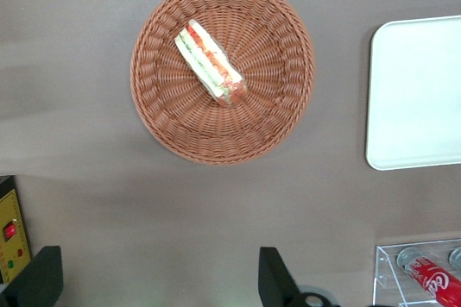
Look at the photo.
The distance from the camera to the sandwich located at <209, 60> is forty-eight centimetres.
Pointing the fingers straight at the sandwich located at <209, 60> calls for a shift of four centimetres right and twelve centimetres up.
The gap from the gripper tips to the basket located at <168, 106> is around forty-four centimetres.
